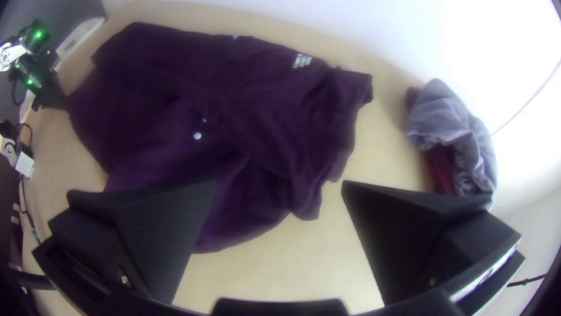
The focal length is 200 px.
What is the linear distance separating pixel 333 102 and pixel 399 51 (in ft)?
1.20

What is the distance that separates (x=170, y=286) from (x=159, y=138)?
8.72 inches

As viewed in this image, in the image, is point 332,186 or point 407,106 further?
point 407,106

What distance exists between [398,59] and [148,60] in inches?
24.68

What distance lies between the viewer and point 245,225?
208 millimetres

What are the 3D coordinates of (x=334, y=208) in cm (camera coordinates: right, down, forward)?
(6.8, 9.4, 23.6)

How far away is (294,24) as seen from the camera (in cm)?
42.7

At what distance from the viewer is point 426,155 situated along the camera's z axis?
0.911ft

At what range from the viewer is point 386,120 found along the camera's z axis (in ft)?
1.02

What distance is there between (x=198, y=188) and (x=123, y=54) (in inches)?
17.77

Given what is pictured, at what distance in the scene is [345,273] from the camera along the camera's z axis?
0.639 ft

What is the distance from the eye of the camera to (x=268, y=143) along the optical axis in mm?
238

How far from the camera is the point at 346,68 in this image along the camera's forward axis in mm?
363

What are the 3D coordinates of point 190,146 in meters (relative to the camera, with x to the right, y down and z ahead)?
(-0.118, 0.015, 0.244)

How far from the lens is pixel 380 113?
316mm

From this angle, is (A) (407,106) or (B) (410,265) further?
(A) (407,106)

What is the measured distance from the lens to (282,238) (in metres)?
0.21

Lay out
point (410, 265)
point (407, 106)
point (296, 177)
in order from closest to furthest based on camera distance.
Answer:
point (410, 265) < point (296, 177) < point (407, 106)

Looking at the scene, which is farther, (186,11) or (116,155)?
(186,11)

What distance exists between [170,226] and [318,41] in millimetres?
429

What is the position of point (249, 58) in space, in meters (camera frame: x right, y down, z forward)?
(-0.052, -0.126, 0.315)

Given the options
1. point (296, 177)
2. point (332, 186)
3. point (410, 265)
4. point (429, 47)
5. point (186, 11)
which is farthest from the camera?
point (186, 11)

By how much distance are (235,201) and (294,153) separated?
0.09 metres
